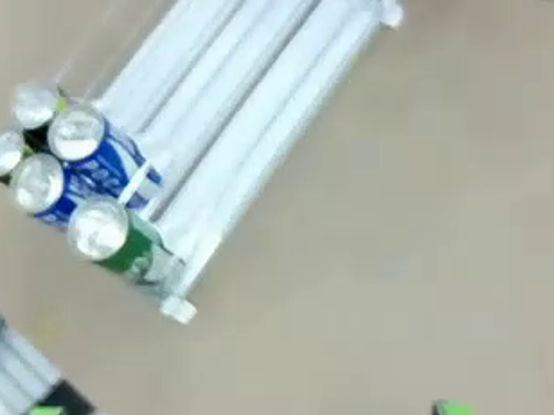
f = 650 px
[request] From what you can see, is the green can near column 110, row 234 narrow enough to fit between fingers opened to 0.061m? Answer yes or no.
[reply] Yes.
[request] Which horizontal direction should the Pepsi can near column 45, row 189 be moved so that it is in the centre of the image, not off to one side?
[reply] Right.
[request] Determine whether the green can near column 110, row 234 must move left or right to become horizontally centred in the image.
[reply] Right.
